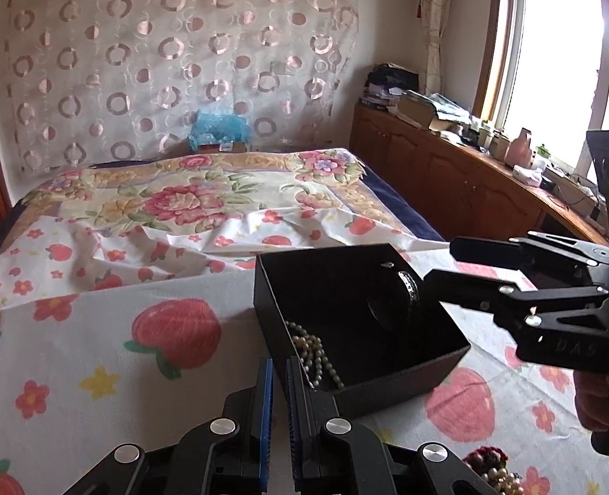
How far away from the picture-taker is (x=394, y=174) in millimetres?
1877

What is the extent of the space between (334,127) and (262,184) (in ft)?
4.094

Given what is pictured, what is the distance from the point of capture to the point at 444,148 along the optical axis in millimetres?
1481

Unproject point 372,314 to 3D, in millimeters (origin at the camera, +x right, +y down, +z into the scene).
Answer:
(63, 61, 278)

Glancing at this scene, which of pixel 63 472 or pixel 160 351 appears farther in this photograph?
pixel 160 351

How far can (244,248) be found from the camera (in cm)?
75.4

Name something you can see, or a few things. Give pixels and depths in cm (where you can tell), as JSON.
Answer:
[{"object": "strawberry-print sheet", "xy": [89, 349], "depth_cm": 19.8}, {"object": "black box", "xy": [406, 374], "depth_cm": 16.9}, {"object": "silver bracelet", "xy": [410, 286]}, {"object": "pearl necklace", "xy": [314, 354]}]

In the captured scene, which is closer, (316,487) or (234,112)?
(316,487)

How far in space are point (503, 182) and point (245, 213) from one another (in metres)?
1.132

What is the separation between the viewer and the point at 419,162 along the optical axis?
1.671 meters

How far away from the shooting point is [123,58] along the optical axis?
4.358 ft

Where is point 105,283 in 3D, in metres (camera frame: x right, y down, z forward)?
(-0.429, 0.066, 0.571)

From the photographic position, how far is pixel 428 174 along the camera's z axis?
1618 mm

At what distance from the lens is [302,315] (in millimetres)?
262

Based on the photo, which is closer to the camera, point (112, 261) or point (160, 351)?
point (160, 351)

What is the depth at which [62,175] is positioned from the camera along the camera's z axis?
0.980 meters

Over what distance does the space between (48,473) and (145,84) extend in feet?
6.377

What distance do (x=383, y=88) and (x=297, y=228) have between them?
1571 mm
